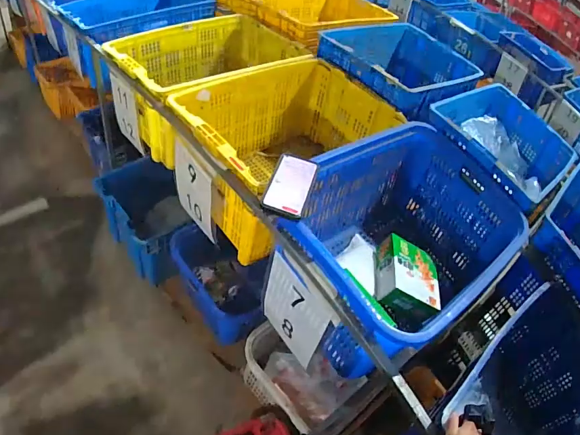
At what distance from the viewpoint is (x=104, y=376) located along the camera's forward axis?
1328 mm

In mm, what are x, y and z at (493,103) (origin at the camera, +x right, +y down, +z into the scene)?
(755, -399, 1321)

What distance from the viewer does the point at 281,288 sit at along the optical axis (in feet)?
2.863

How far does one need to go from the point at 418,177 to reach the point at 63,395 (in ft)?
4.526

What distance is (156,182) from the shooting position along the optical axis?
1.663 metres

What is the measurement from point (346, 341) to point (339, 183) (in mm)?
361

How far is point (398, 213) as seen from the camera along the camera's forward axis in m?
1.246

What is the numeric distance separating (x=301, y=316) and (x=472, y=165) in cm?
64.1

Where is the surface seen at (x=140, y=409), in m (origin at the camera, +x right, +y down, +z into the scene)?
(-0.494, 0.678, 1.288)

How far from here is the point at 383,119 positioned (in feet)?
3.876

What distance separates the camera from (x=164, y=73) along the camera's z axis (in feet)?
4.510

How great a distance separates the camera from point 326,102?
1331 mm

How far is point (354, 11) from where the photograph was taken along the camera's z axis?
5.331ft

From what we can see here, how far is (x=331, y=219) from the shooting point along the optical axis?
1.063 meters

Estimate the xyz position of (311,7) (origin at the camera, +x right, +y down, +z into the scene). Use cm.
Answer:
(16.7, -92.2, 171.1)
